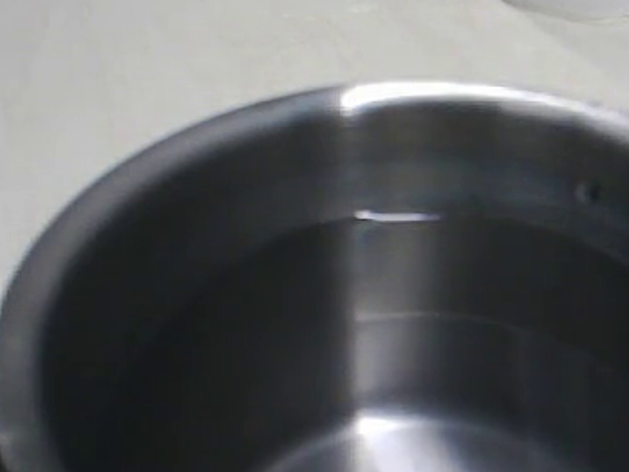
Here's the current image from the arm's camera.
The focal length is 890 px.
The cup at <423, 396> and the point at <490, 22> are 8.8 inches apart.
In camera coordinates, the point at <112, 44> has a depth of 13.1 inches.
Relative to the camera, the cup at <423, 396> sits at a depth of 5.5 inches.
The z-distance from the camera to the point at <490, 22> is 13.0 inches.
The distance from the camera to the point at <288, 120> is 4.6 inches.
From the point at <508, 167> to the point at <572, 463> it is 1.8 inches.
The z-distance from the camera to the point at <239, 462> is 5.2 inches.
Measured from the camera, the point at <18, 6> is 14.4 inches away.
